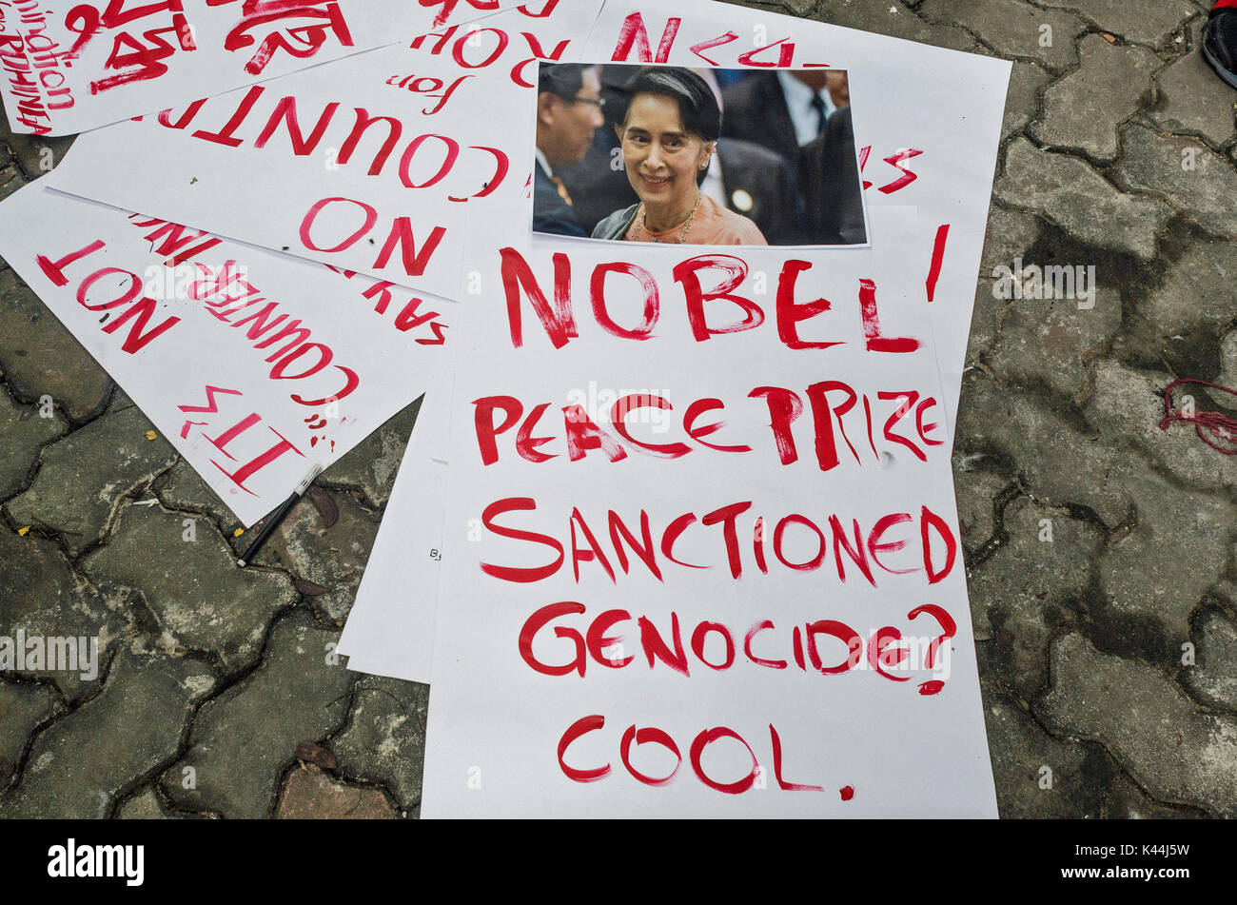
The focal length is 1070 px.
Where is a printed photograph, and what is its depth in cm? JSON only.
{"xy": [696, 155], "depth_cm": 129.2}
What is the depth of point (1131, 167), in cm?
134.4
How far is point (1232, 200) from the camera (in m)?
1.333
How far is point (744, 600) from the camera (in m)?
1.120
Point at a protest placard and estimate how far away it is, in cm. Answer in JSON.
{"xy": [700, 545], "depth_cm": 113.6}
